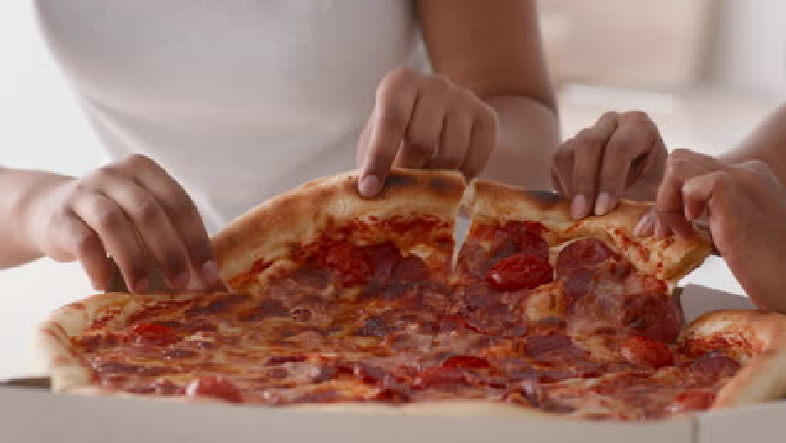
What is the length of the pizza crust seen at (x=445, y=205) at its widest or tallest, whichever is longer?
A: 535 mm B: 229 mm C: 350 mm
C
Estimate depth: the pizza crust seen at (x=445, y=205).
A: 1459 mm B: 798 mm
B
